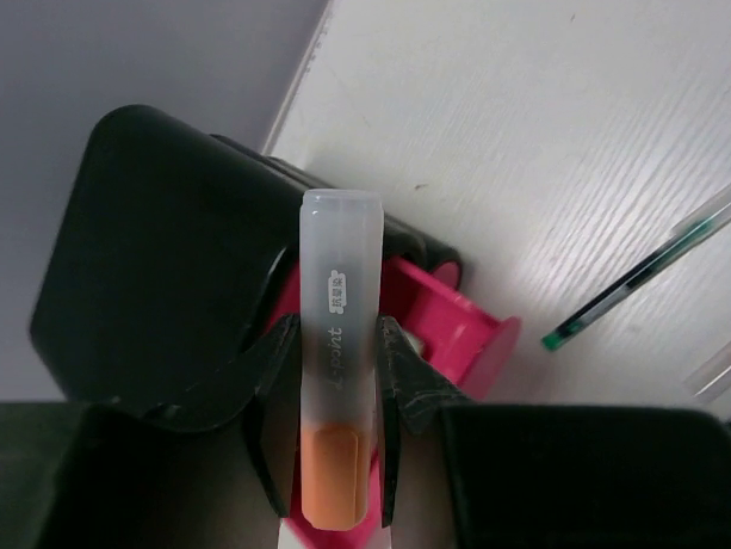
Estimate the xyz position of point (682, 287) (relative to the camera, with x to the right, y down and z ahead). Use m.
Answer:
(0.180, 0.007, 0.266)

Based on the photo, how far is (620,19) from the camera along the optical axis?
297 millimetres

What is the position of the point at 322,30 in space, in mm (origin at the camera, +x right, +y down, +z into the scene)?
(-41, -233, 444)

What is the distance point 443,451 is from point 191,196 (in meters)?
0.213

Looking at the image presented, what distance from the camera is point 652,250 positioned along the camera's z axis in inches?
10.82

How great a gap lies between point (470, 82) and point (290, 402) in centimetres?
31.2

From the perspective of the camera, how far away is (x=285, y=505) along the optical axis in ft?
0.341

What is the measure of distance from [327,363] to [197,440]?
0.277 ft

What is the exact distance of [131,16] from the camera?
34.9cm

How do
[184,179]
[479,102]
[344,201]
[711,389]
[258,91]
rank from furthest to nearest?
[258,91] → [479,102] → [711,389] → [184,179] → [344,201]

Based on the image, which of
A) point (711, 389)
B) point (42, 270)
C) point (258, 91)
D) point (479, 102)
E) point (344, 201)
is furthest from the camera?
point (258, 91)

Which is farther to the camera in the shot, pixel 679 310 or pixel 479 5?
pixel 479 5

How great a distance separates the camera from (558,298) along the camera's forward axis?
30.2 cm

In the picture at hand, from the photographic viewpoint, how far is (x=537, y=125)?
1.050 feet

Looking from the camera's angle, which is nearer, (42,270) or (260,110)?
(42,270)

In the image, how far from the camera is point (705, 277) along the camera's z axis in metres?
0.261

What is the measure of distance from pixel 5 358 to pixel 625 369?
502 millimetres

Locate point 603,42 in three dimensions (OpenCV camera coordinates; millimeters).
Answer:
(154, -150, 301)

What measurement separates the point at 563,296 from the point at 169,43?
1.182 feet

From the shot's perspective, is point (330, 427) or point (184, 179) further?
point (184, 179)

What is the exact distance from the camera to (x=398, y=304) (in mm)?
267

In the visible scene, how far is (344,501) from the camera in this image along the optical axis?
142 mm

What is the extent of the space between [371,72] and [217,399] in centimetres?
37.8
